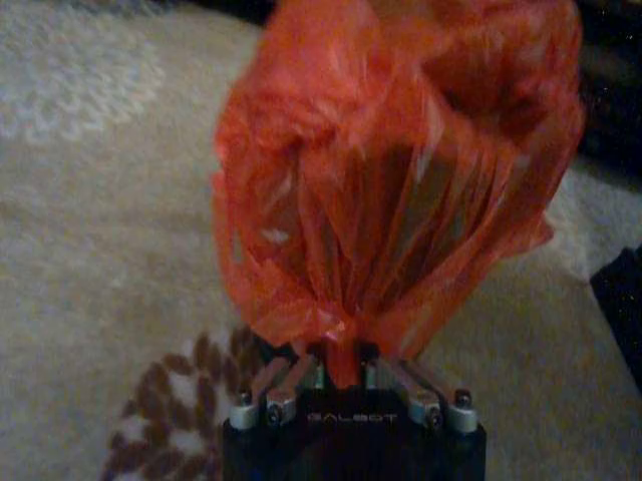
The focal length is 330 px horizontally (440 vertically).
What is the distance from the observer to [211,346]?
36.4 cm

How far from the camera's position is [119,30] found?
63.7 centimetres

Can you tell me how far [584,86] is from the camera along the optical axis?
74.8 centimetres

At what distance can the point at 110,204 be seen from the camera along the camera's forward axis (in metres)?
0.424

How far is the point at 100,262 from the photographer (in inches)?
14.99

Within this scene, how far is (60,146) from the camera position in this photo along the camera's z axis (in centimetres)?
45.0

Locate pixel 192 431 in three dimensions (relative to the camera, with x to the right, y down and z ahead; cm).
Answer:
(-13.1, 13.8, 31.7)

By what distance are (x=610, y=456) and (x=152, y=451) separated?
55.5cm

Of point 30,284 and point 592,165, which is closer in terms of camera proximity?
point 30,284

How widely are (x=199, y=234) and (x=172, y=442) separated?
200mm

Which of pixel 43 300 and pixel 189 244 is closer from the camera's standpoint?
pixel 43 300

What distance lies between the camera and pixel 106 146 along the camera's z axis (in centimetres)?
47.3

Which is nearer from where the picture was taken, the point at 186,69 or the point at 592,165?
the point at 186,69

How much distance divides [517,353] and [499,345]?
28mm

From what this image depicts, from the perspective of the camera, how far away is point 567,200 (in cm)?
74.3

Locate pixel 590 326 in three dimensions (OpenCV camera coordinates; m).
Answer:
(0.446, 0.104, 0.545)

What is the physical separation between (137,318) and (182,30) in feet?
1.780
